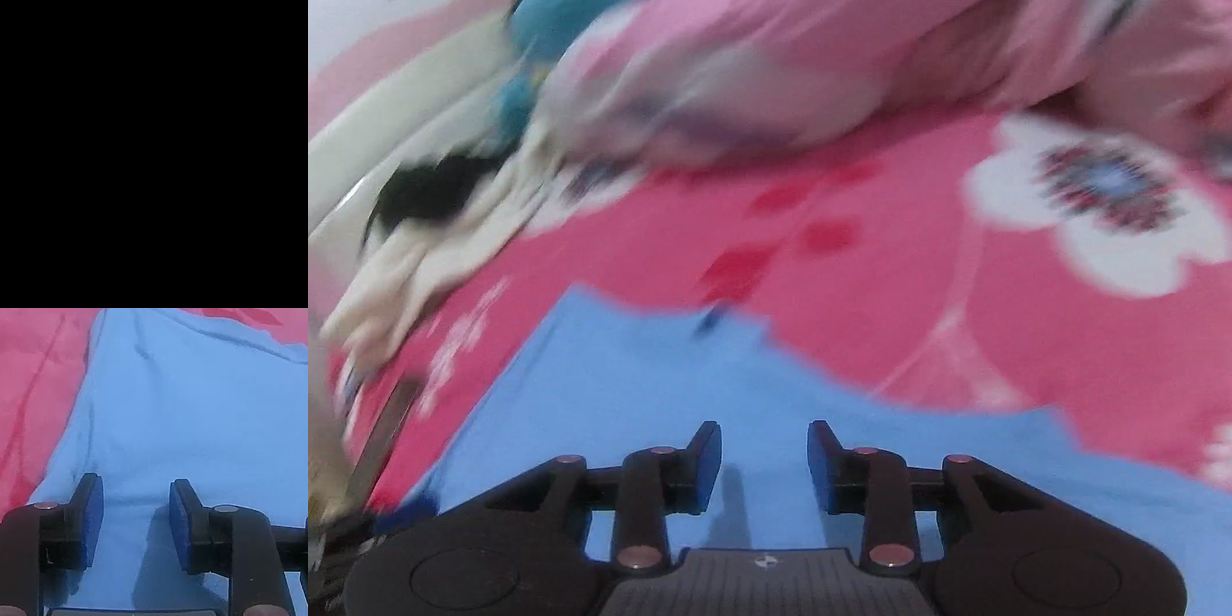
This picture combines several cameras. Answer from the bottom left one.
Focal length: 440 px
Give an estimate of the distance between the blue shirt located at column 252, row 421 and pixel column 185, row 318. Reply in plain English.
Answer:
Measured in 3D, the distance from the blue shirt located at column 252, row 421 to pixel column 185, row 318 is 4.4 inches.
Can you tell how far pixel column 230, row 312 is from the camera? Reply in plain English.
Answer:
The camera is separated from pixel column 230, row 312 by 16.2 inches.
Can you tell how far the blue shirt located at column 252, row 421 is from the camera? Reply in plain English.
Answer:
The camera is separated from the blue shirt located at column 252, row 421 by 9.2 inches.
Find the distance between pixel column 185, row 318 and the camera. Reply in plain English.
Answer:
Relative to the camera, pixel column 185, row 318 sits at a depth of 12.0 inches.
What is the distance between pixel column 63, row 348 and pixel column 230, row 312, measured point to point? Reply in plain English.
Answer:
Measured in 3D, the distance from pixel column 63, row 348 to pixel column 230, row 312 is 9.0 inches.
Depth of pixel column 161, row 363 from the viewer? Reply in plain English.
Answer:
The range from the camera to pixel column 161, row 363 is 9.7 inches.
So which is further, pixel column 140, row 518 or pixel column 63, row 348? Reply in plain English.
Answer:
Comparing pixel column 140, row 518 with pixel column 63, row 348, the object at greater depth is pixel column 63, row 348.
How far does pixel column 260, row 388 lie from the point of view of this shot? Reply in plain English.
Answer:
Pixel column 260, row 388 lies at roughly 10.5 inches from the camera.
